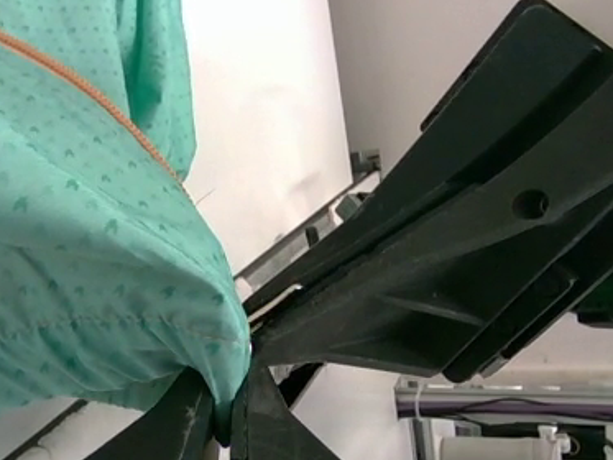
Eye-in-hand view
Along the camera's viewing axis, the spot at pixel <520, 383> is 91 cm out.
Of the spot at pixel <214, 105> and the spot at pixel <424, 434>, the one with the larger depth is the spot at pixel <424, 434>.
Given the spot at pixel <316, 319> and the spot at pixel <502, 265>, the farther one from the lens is the spot at pixel <502, 265>.
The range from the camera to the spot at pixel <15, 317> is 14 cm.
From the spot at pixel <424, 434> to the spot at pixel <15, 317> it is 115 cm.
